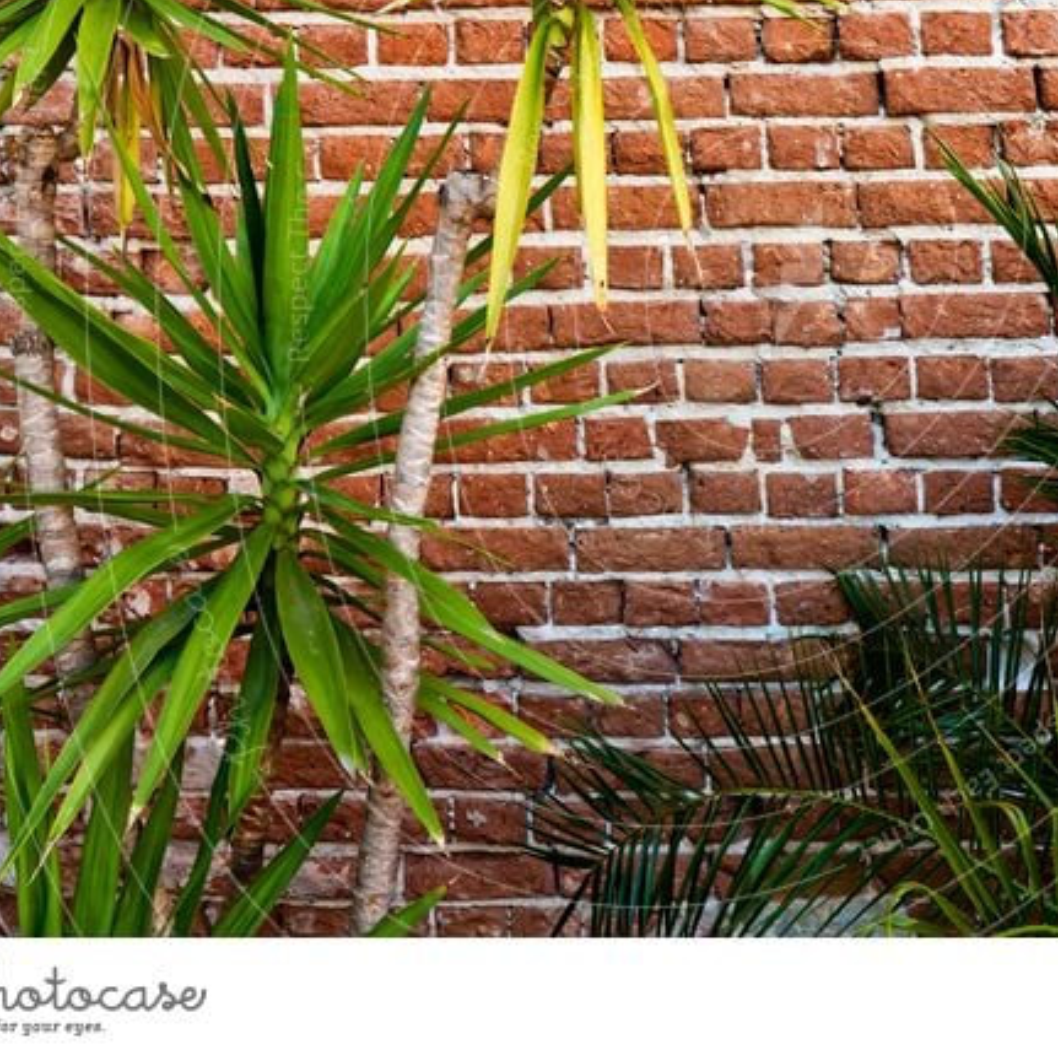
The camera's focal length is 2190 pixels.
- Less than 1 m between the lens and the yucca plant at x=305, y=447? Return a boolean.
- false
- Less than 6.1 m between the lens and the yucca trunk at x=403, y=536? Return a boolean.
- true
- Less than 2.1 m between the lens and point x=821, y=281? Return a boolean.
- false
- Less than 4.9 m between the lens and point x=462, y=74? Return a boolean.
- true
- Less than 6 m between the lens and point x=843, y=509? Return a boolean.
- true
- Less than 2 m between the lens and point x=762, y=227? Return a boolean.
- false
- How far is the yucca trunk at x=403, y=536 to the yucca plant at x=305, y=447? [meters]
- 0.19 m
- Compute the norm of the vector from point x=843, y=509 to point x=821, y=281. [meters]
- 0.35 m
